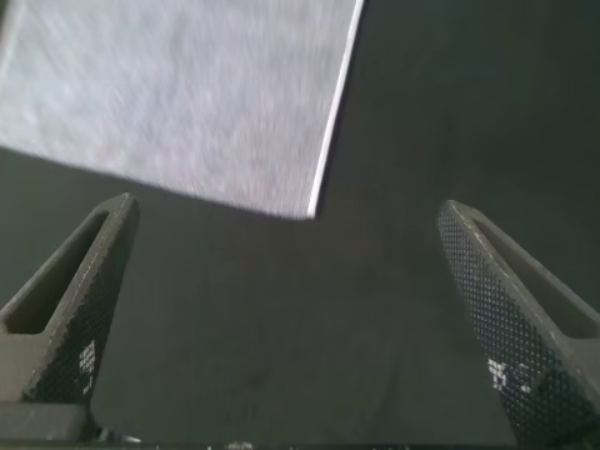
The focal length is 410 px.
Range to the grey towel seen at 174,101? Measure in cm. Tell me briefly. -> The depth is 35.5 cm.
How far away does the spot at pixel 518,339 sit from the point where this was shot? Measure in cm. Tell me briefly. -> The camera is 9.1 cm from the spot at pixel 518,339.
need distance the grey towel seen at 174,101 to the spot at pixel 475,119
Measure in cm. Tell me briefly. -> approx 25.7 cm
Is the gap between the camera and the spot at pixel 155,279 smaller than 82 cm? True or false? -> true
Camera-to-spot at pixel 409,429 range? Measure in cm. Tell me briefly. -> That's 32.2 cm.
